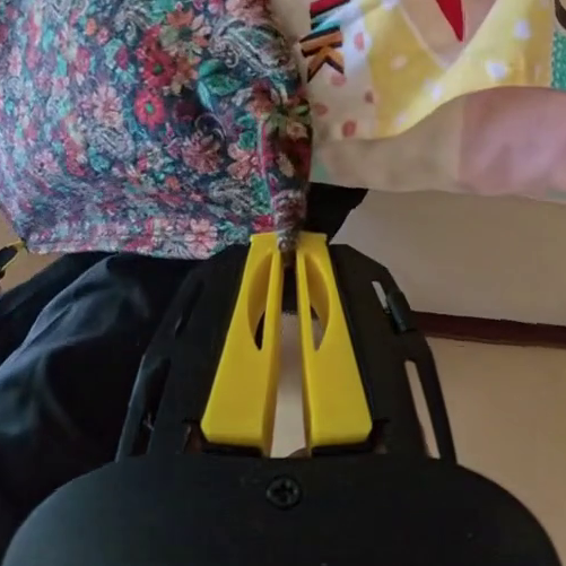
In terms of distance from the camera, does the point at (372, 412) exceed the point at (437, 63)? Write 1 for yes and 0 for no.
=> 0
Depth reading at the point at (342, 2) (metres)? A rough figure will do.
=> 0.09
Distance of the point at (320, 36) from the lens (metres)? A rough figure will do.
=> 0.10
Estimate the real-world distance between the point at (372, 412) and the point at (342, 2). Give it in metres. A rough figure will do.
=> 0.14
